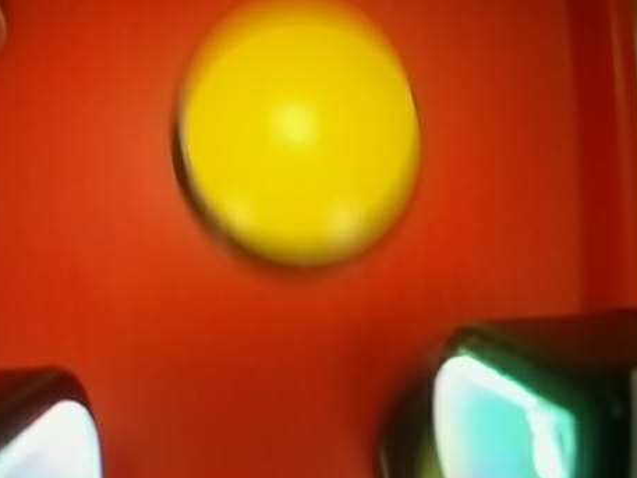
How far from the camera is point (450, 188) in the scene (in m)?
0.18

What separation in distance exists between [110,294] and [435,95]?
0.14 metres

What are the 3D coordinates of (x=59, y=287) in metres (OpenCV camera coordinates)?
(-0.096, 0.018, 0.161)

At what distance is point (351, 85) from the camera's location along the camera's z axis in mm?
132

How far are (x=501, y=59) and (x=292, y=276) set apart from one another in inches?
4.54

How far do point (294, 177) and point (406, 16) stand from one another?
89 millimetres

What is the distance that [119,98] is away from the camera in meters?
0.16

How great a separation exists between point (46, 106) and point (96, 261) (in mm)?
60

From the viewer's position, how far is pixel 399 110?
135 mm

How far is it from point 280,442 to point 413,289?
0.08 meters

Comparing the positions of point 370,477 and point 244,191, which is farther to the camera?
point 370,477

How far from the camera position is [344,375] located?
17.7 cm

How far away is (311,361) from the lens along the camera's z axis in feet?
0.57

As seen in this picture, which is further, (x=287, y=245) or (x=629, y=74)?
(x=629, y=74)

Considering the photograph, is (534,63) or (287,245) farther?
(534,63)

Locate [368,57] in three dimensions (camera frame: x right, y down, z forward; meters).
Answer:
(0.015, -0.052, 0.133)

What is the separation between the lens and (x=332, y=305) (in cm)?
17.5

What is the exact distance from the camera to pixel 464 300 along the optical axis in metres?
0.18

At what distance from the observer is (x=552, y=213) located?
0.601ft

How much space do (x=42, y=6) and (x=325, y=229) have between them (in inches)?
5.29

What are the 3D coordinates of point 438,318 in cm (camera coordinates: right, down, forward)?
(4.6, 3.0, 18.0)
